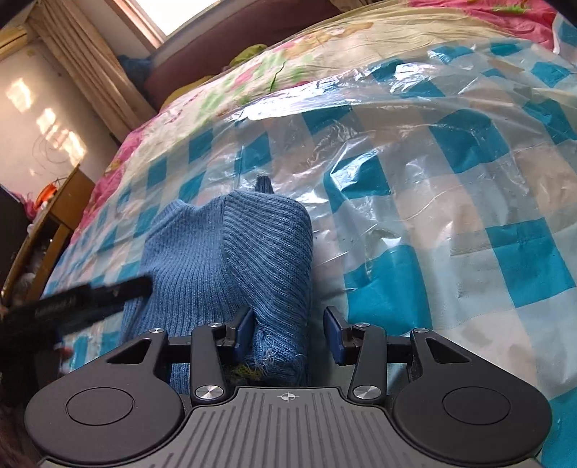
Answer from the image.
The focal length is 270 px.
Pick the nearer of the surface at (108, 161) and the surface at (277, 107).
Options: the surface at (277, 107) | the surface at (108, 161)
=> the surface at (277, 107)
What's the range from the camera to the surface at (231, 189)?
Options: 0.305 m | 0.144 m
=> 0.305 m
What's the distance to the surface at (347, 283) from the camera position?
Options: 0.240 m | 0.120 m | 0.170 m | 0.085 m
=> 0.170 m
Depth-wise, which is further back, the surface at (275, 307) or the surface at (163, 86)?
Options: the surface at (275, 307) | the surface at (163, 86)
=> the surface at (163, 86)
